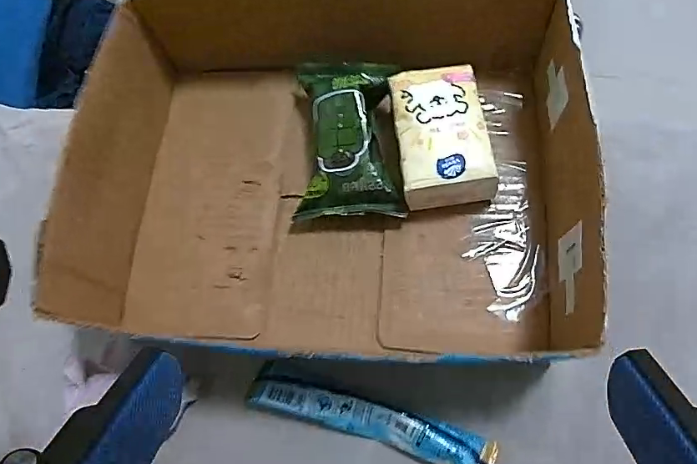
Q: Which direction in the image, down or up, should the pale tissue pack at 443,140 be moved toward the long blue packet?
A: down
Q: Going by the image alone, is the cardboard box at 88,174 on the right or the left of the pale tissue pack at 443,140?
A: left
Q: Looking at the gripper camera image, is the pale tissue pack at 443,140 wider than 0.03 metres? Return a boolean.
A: true
